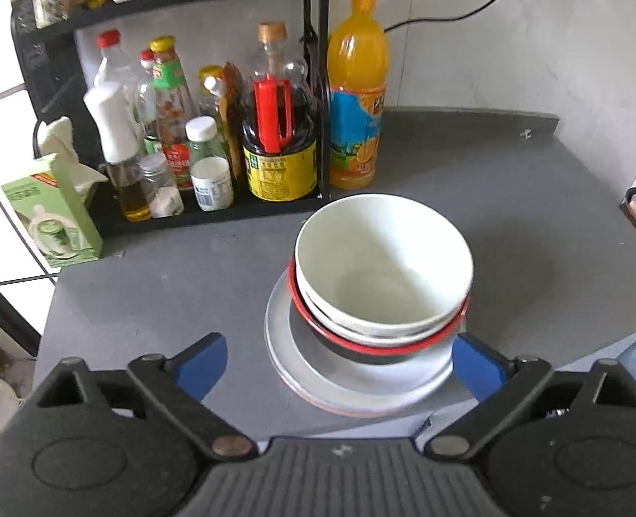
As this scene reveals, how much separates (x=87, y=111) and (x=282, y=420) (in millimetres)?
567

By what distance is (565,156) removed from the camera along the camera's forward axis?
2.169ft

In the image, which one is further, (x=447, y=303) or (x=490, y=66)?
(x=490, y=66)

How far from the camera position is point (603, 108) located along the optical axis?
0.68 m

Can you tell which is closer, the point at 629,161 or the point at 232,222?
the point at 232,222

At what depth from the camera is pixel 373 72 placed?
41.5 cm

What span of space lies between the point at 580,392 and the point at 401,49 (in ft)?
2.08

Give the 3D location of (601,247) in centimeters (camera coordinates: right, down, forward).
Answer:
(47.5, -1.4, 48.9)

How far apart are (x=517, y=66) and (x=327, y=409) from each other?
2.324 ft

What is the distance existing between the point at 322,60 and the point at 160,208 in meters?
0.29

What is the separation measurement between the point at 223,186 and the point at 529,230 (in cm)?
46.3

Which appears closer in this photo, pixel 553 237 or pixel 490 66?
pixel 553 237

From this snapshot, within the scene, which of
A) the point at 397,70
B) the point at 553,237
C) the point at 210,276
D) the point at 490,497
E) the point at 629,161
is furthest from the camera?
the point at 629,161

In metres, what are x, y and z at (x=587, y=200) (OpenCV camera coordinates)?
(0.516, -0.108, 0.568)

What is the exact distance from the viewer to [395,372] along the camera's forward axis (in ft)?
1.08

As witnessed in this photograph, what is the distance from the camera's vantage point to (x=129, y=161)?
0.44 meters

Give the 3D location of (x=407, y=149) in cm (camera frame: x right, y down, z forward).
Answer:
(16.2, -19.9, 64.1)

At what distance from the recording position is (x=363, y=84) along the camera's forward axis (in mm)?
425

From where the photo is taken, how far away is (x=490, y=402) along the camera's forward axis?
71 millimetres

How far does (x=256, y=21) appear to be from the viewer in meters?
0.48

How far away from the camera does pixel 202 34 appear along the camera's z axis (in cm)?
48.4

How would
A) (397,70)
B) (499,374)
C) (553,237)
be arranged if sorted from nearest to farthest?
(499,374)
(553,237)
(397,70)

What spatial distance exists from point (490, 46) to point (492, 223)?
352 millimetres
